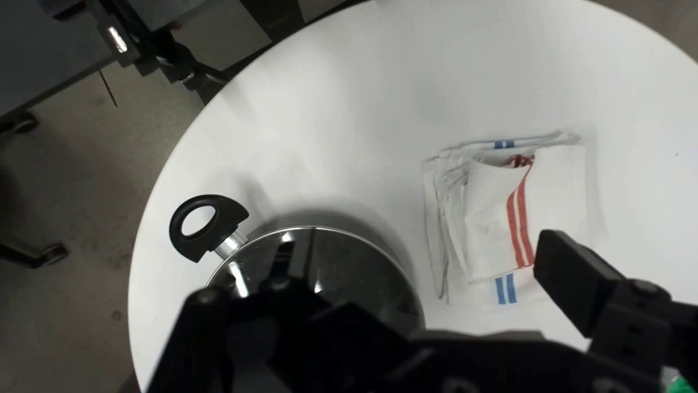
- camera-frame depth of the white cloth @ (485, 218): 47 centimeters
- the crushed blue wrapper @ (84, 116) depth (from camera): crushed blue wrapper not found
